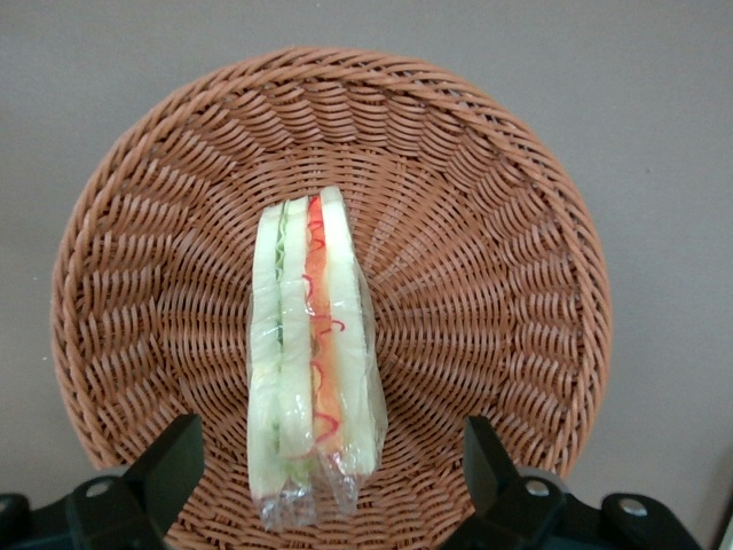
Q1. I need to know: is the sandwich at (312, 356) over 76 mm from the camera?
A1. yes

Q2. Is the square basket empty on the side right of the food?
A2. Yes, that side is empty, but the basket is round, not square.

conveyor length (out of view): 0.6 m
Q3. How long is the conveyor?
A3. The conveyor is 0.6 m long.

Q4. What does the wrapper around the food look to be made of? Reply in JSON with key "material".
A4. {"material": "clear plastic"}

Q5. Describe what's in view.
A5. A plastic-wrapped white-bread sandwich lies in a round brown woven basket on a grey surface, with two black gripper fingers at the bottom edge.

Q6. For point (318, 466) and point (425, 328), which is farther from the camera?
A6. point (425, 328)

Q7. How far do you reckon point (143, 282) is from point (229, 456) in millimeters?
A7. 122 mm

